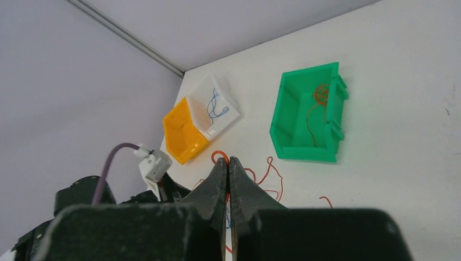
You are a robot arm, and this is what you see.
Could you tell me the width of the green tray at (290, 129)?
approx. 5.1in

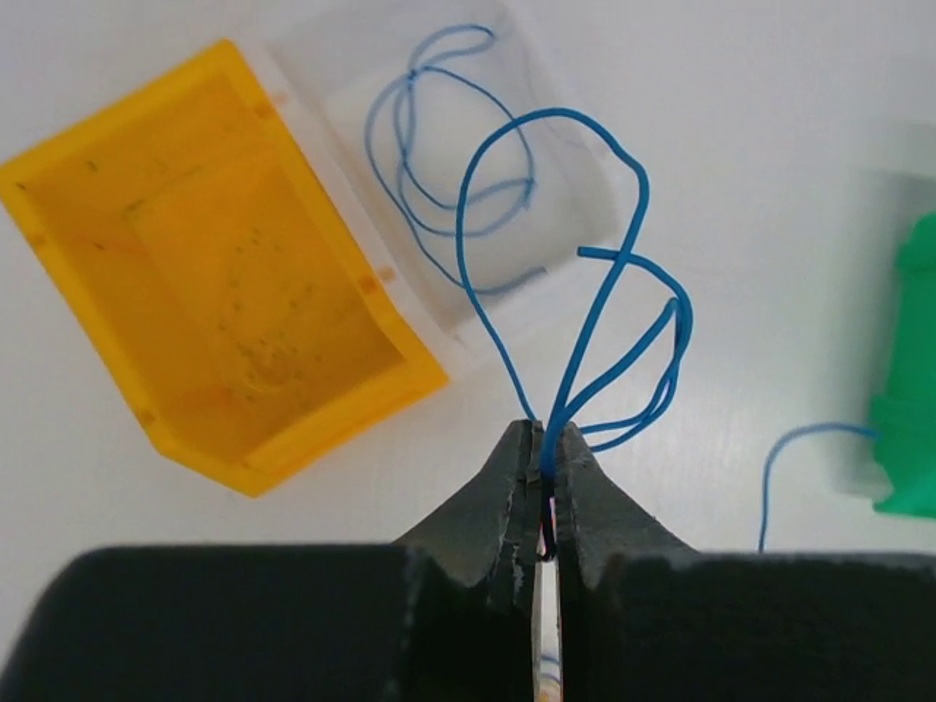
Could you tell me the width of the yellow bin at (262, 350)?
approx. 4.6in

